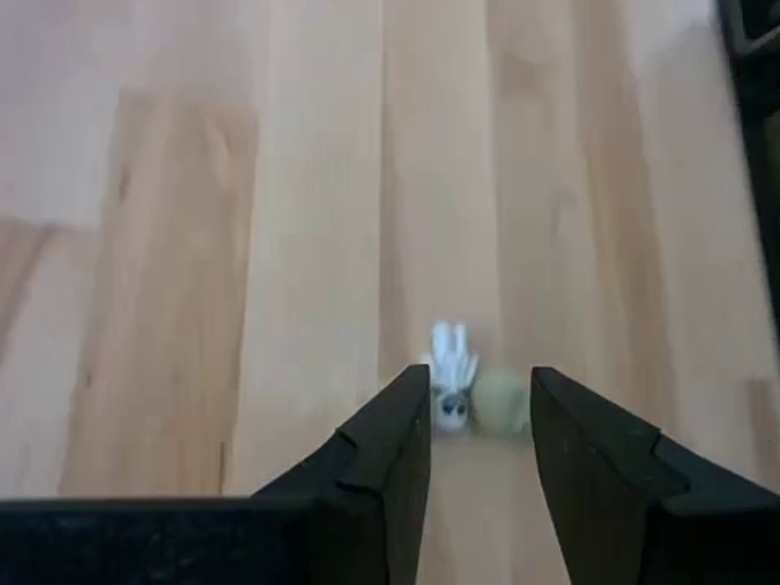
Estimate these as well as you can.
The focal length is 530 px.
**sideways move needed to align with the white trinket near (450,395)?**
Left by 0.5 centimetres

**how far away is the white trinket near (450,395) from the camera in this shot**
Approx. 17.1 centimetres

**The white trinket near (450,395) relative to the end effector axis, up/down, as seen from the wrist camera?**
Down by 3.3 centimetres

